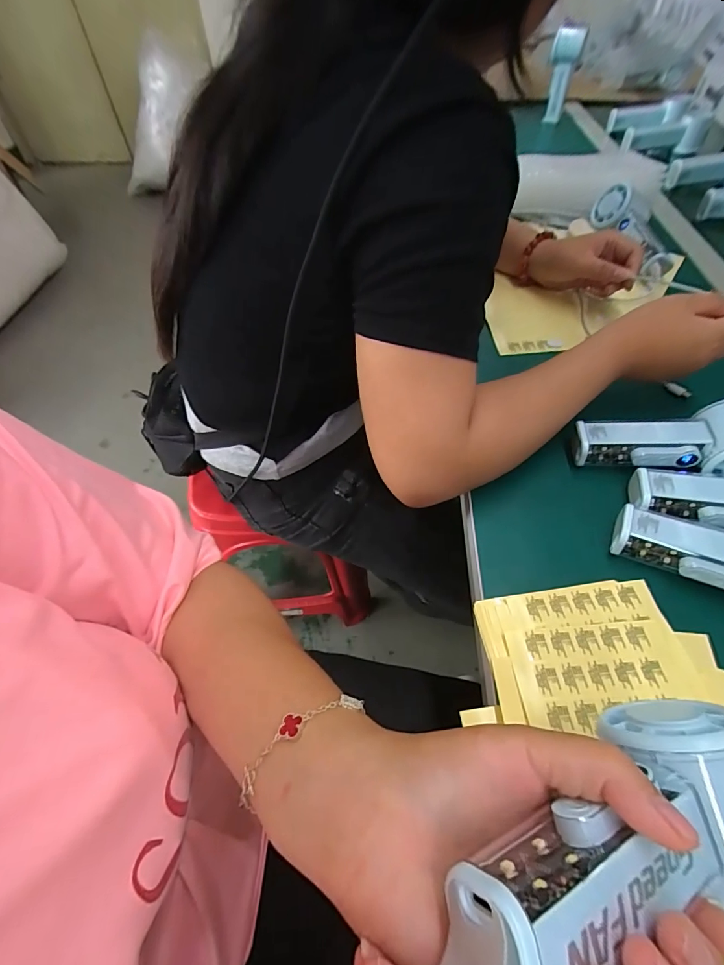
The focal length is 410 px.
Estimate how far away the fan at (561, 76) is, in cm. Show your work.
Edges: (575, 24), (545, 123)
Physical size ≈ 21.7 cm
Apparent size = √((575 − 545)² + (123 − 24)²) = 103 px
Depth = focal length × physical size / apparent size = 410 × 21.7 / 103 = 86.4 cm
